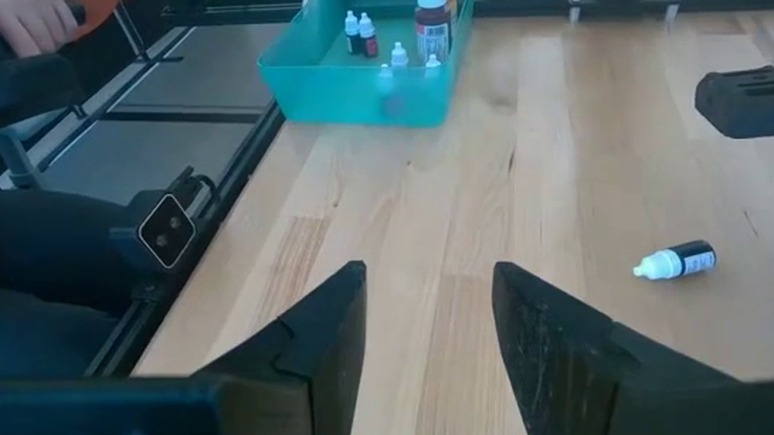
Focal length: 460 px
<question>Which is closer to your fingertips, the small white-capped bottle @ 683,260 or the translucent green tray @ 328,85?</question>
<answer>The jaws are nearer to one of the small white-capped bottle @ 683,260 and the translucent green tray @ 328,85, namely the small white-capped bottle.</answer>
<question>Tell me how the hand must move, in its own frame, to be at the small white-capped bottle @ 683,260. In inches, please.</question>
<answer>Measured from the fingertips in the end effector's frame, the small white-capped bottle @ 683,260 lies 6.8in right, 2.9in down and 6.4in forward.</answer>
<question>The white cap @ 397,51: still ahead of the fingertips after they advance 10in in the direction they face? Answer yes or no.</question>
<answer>Yes.</answer>
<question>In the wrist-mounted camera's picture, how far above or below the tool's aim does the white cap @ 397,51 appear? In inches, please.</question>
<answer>The TCP, moving up or down in the tool frame to center on the white cap @ 397,51, needs to go 1.7in up.</answer>
